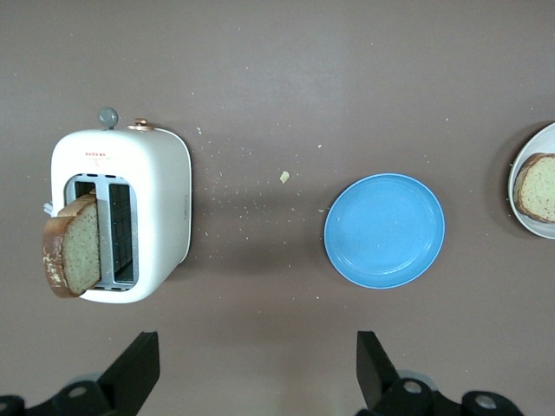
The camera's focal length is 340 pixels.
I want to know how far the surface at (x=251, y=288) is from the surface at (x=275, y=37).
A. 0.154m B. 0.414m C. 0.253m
B
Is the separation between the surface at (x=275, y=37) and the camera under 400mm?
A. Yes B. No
B
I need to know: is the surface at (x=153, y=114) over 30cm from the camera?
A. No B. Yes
B
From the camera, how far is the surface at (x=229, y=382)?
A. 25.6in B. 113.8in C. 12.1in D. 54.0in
A
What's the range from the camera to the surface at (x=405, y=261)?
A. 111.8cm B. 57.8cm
B
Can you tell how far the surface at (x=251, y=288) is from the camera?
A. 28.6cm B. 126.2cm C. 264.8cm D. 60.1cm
D
